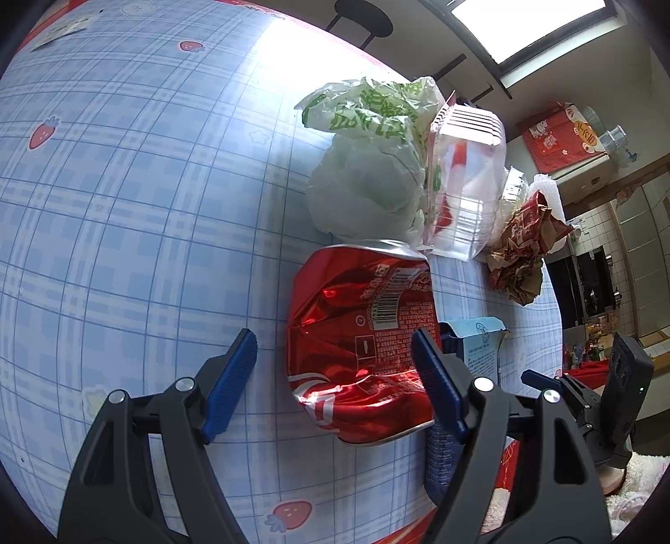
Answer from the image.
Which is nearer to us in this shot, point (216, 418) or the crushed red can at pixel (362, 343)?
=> Point (216, 418).
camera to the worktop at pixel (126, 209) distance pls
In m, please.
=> Around 0.101 metres.
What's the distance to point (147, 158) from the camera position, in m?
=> Around 0.113 metres.
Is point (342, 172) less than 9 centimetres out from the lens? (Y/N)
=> N.
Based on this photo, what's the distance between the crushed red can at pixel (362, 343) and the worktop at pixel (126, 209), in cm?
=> Around 14.3 centimetres.
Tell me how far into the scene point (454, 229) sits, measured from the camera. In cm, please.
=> Around 18.5 centimetres.
